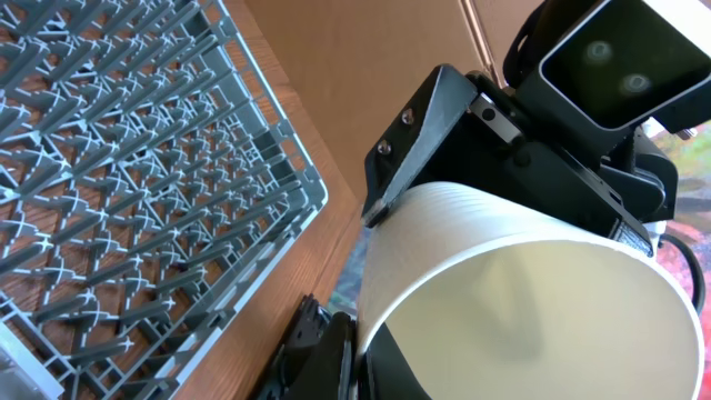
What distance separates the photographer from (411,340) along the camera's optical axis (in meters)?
0.139

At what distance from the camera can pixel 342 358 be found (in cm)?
6.8

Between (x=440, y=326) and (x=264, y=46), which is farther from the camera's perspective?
(x=264, y=46)

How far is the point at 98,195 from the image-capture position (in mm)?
411

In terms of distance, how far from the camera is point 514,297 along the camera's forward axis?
13.6cm

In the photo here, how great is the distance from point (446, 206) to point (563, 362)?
0.067 metres

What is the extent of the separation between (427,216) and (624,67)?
99 mm

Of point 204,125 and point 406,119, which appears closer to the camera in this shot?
point 406,119

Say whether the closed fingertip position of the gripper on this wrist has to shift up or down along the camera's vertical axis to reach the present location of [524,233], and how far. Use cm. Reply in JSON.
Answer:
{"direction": "up", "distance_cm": 2.7}

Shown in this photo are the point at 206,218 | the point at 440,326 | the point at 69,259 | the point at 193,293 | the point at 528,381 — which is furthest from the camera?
the point at 206,218

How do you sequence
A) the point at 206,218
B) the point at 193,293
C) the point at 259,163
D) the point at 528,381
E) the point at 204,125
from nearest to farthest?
the point at 528,381 → the point at 193,293 → the point at 206,218 → the point at 204,125 → the point at 259,163

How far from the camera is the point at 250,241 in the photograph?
588mm

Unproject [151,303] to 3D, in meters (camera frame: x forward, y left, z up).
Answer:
(0.397, 0.228, -0.114)

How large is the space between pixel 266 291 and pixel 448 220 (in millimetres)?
554

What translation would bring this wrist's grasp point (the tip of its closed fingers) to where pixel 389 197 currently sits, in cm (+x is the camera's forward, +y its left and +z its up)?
(3.2, -1.2, 3.5)

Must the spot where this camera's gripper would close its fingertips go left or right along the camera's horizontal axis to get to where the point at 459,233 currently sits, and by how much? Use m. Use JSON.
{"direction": "right", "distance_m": 0.025}

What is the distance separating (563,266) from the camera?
119 millimetres

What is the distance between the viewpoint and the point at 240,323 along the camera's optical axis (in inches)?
20.99

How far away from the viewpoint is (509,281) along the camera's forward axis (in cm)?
13.7

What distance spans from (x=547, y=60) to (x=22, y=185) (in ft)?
1.482

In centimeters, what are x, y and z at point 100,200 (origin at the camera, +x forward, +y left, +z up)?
(41.1, 29.5, 0.1)

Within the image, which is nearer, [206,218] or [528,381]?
[528,381]

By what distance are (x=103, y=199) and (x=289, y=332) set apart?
1.121ft

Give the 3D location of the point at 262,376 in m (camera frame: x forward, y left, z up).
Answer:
(0.536, 0.140, -0.261)

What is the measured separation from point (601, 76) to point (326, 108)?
821mm

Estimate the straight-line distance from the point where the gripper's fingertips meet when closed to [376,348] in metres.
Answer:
0.025

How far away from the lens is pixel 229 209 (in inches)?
22.71
